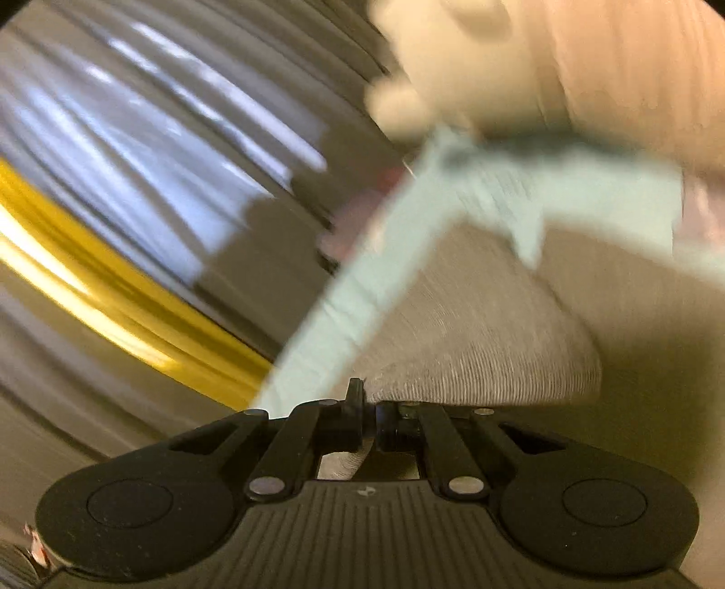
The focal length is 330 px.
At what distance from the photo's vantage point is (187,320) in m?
1.110

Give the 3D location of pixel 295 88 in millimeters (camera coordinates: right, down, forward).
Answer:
(-245, -784, 1040)

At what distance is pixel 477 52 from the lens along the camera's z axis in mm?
167

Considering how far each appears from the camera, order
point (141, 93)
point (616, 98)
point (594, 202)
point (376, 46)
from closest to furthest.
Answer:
point (616, 98)
point (594, 202)
point (141, 93)
point (376, 46)

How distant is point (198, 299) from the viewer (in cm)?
114.5

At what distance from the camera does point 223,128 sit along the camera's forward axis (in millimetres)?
996

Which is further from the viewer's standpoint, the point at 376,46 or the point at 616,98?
the point at 376,46

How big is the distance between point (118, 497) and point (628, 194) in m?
0.263

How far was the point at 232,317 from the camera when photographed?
47.81 inches

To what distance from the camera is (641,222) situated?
142mm

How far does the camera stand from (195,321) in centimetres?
112.3

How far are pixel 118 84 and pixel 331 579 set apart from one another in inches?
53.84

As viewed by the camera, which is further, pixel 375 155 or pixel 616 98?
pixel 375 155

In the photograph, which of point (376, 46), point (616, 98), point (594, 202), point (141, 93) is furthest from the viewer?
point (376, 46)

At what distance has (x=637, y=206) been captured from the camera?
148 millimetres

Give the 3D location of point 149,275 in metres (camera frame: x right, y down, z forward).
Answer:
(-0.765, -0.099, 1.041)

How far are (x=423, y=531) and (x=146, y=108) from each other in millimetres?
1302

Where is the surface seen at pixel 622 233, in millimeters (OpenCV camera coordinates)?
(151, -40, 151)

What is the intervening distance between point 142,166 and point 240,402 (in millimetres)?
977

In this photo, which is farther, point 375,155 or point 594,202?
point 375,155

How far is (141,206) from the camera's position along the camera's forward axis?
95.4 centimetres

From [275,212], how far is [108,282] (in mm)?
667

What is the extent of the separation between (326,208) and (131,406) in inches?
43.08
